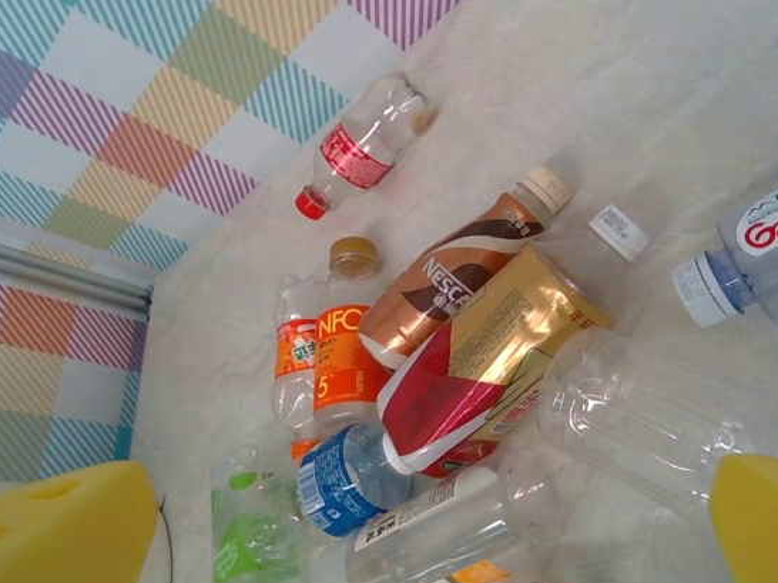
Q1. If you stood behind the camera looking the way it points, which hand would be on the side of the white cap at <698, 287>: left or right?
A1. right

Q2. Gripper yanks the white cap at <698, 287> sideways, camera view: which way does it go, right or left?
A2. left

